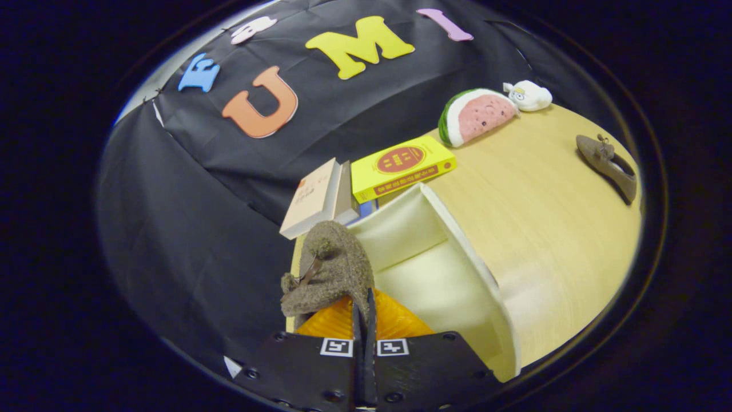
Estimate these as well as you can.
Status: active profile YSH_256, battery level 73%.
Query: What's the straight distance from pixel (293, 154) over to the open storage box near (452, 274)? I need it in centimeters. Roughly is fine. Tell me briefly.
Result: I'd say 77cm.
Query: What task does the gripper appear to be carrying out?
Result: It seems to be moving a fuzzy brown shoe, possibly into or out of the pale open box.
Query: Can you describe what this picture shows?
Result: A fisheye view shows a gripper holding a fuzzy brown shoe by a pale open box on a wooden table, with books, a watermelon-slice plush, a white item and another brown shoe, and colorful letters on black fabric behind.
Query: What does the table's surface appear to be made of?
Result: Light wood or wood-look laminate
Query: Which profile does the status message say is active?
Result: The active profile is YSH_256.
